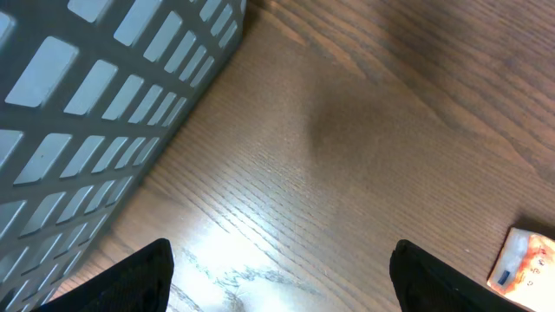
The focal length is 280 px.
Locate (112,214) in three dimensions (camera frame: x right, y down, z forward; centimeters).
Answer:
(-14.2, 4.9, 23.8)

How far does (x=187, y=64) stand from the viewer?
0.596 feet

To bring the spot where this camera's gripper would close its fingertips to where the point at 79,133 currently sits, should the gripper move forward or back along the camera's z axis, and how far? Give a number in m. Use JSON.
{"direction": "forward", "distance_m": 0.034}

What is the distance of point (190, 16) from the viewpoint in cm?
15.0

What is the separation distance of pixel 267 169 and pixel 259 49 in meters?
0.110

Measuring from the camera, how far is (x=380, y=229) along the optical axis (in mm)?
245

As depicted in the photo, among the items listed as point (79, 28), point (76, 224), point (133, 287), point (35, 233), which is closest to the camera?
point (133, 287)

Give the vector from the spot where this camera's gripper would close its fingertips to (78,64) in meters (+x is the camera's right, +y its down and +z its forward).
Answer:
(-0.074, -0.068, 0.009)

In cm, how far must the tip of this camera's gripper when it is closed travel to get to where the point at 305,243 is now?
16.4

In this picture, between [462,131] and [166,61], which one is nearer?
[166,61]

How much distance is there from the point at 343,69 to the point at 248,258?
191 millimetres

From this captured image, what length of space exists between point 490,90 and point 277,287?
253mm

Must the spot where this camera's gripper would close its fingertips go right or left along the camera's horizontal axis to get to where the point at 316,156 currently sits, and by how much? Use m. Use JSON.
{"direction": "right", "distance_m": 0.034}

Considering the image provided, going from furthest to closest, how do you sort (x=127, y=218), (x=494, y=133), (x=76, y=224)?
(x=127, y=218) → (x=494, y=133) → (x=76, y=224)

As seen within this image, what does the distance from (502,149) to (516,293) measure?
115 millimetres

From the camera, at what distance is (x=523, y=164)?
9.26 inches

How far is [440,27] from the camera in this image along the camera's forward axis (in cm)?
24.4

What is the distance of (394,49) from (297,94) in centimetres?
9.3

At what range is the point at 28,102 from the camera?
9.5cm

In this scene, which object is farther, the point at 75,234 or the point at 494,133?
the point at 494,133

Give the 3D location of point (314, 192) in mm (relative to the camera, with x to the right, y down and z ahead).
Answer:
(32, 32, 251)

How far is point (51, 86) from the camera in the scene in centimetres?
10.0

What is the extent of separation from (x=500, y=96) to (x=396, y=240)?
15.2 centimetres

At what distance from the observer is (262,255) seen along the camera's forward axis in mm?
255

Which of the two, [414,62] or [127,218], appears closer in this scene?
[414,62]

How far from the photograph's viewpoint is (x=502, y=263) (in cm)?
23.1

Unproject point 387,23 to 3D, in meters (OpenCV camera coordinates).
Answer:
(0.096, -0.118, 0.249)
